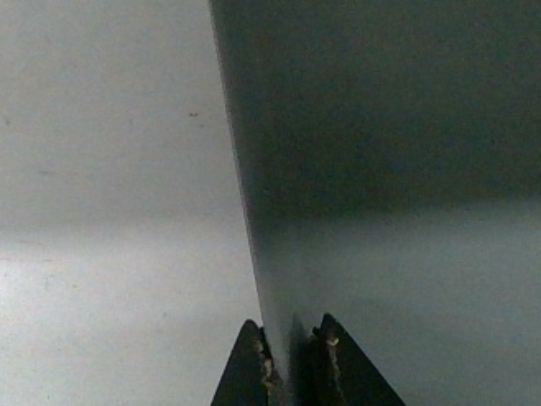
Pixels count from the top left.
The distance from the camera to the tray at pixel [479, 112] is 0.133 meters.
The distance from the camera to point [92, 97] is 0.209 meters.
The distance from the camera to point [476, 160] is 0.127 meters.
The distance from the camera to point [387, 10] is 0.146 meters.
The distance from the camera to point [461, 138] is 0.130 meters.
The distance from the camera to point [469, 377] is 0.106 meters.
